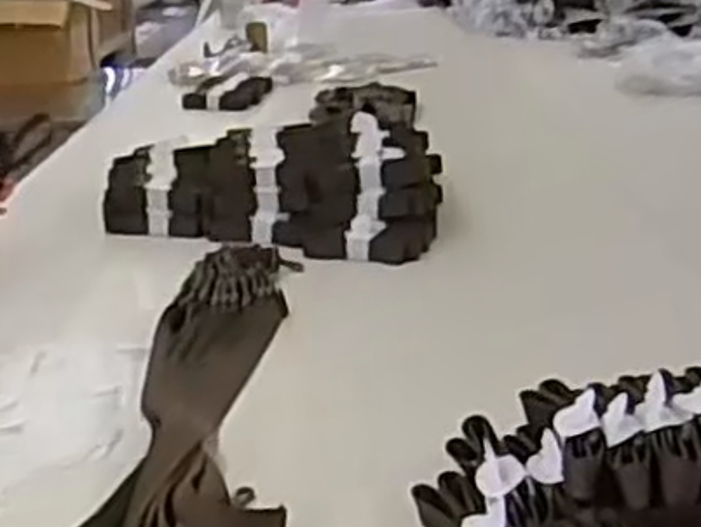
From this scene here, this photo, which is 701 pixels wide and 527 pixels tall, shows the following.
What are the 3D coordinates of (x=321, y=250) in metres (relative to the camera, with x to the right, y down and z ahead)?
(-0.047, -0.022, 1.955)

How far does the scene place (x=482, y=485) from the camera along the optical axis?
1026 mm

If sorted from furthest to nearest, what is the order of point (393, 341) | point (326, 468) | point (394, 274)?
point (394, 274) > point (393, 341) > point (326, 468)

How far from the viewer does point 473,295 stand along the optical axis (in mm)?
1819

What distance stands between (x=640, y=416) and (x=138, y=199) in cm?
131.2

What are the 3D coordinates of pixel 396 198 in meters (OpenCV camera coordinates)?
(0.081, -0.113, 1.999)

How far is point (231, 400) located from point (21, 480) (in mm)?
275

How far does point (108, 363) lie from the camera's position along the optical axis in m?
1.48

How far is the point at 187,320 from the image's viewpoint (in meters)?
1.58

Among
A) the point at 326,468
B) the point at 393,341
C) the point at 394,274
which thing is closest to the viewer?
the point at 326,468

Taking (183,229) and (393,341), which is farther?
(183,229)

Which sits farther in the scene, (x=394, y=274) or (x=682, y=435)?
(x=394, y=274)

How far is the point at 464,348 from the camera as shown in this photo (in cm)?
156.4

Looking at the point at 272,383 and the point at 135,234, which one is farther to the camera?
the point at 135,234

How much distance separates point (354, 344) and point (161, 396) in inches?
13.54

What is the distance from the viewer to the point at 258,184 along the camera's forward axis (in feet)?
6.87

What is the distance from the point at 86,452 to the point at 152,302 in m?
0.47

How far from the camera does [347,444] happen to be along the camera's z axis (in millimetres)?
1282

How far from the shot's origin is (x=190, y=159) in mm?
2273

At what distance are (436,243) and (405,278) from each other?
0.690ft

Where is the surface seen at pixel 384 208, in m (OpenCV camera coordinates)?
(0.059, -0.094, 1.980)

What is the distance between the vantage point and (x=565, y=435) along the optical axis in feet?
3.32

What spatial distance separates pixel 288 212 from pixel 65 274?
0.40m
